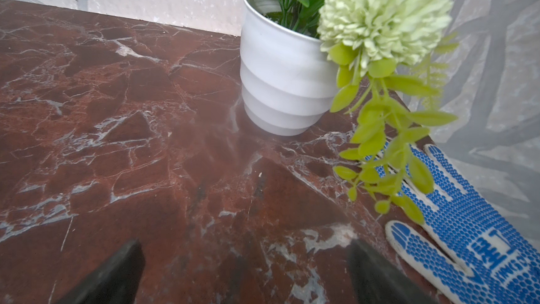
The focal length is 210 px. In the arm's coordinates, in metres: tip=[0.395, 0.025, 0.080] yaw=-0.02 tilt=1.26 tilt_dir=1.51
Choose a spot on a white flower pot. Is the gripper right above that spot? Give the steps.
White flower pot: pixel (288, 73)
Where the gripper would land: (226, 285)
Gap right in the image ≈ 0.037 m
Gap up in the image ≈ 0.119 m
Image right, in the arm's axes = (cos(yaw), sin(yaw)) = (cos(-0.02), sin(-0.02)) = (1.000, -0.020)
Image up, in the arm's axes = (-sin(yaw), cos(yaw)) = (0.020, 1.000)
Move = gap right × image right + gap up × image up = 0.037 × (1.000, -0.020) + 0.119 × (0.020, 1.000) = (0.039, 0.118) m
New position = tip + move = (0.395, 0.025) + (0.039, 0.118) = (0.434, 0.143) m
Distance to move = √(0.039² + 0.118²) = 0.124 m
Lined up (within 0.02 m)? 0.124 ≥ 0.02, so no
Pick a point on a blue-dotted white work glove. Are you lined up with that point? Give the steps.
Blue-dotted white work glove: pixel (483, 256)
Where the gripper would land: (226, 285)
Gap right in the image ≈ 0.223 m
Gap up in the image ≈ 0.023 m
Image right, in the arm's axes = (cos(yaw), sin(yaw)) = (cos(-0.02), sin(-0.02)) = (1.000, -0.020)
Image up, in the arm's axes = (-sin(yaw), cos(yaw)) = (0.020, 1.000)
Move = gap right × image right + gap up × image up = 0.223 × (1.000, -0.020) + 0.023 × (0.020, 1.000) = (0.223, 0.019) m
New position = tip + move = (0.395, 0.025) + (0.223, 0.019) = (0.618, 0.044) m
Distance to move = √(0.223² + 0.019²) = 0.224 m
Lined up (within 0.02 m)? 0.224 ≥ 0.02, so no
